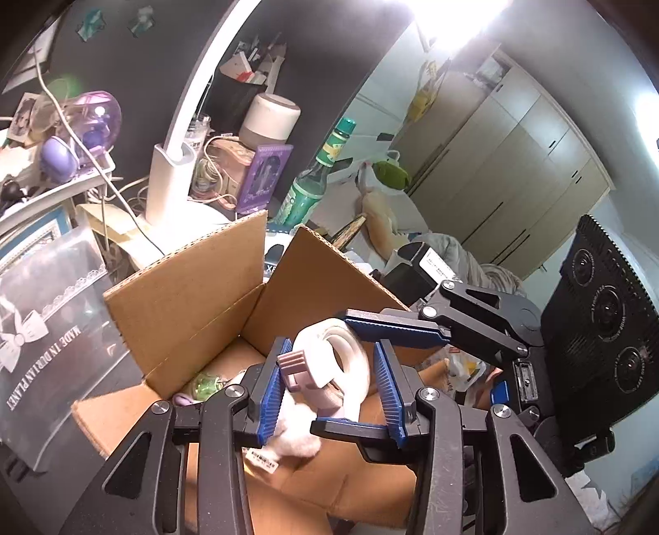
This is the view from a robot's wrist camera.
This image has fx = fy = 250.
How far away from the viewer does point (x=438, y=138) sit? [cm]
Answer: 207.2 cm
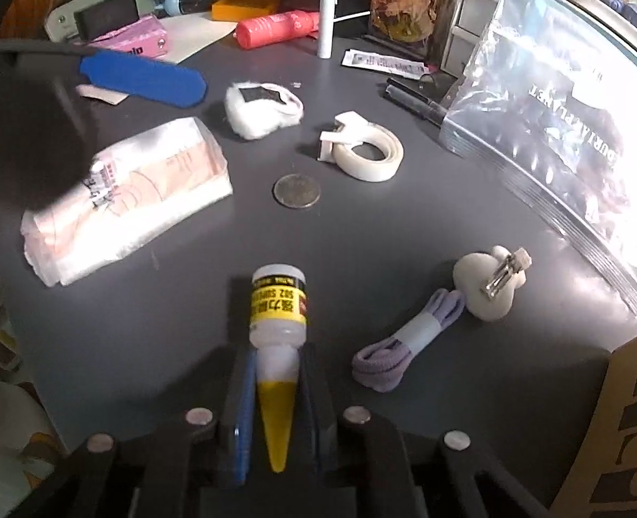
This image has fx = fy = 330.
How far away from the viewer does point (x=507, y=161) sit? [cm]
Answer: 19.6 cm
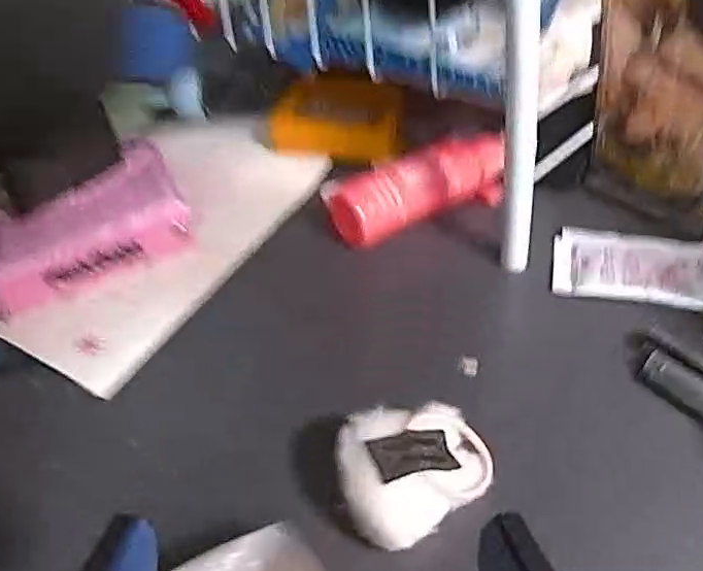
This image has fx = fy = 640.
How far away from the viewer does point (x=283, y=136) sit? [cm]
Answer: 37.6 cm
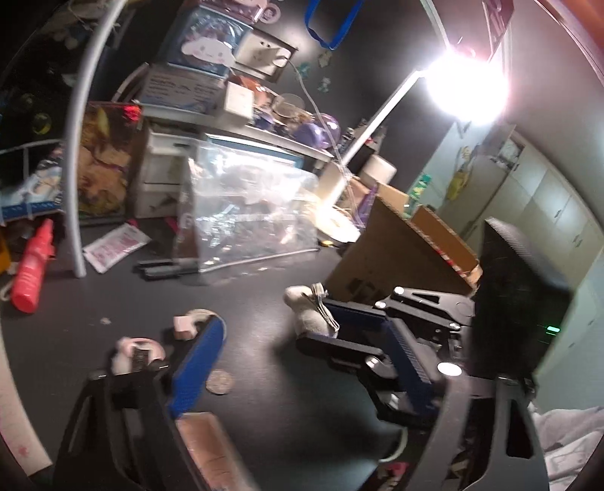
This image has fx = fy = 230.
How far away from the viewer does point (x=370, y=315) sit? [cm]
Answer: 16.7 cm
